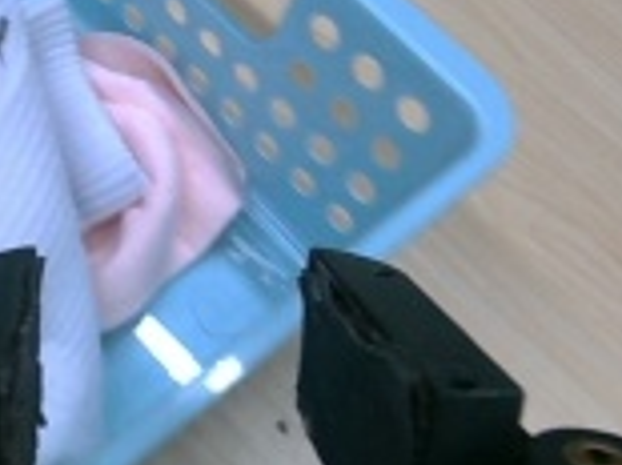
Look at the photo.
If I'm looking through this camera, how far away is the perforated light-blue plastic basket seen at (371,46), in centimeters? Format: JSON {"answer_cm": 21.6}
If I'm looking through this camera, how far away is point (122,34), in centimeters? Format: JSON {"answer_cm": 27.4}
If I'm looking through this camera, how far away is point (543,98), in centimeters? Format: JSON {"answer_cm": 33.1}
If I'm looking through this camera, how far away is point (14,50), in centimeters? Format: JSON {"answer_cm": 21.0}
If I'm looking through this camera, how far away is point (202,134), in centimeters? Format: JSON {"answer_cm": 25.8}
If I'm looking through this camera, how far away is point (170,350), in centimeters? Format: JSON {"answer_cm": 24.2}
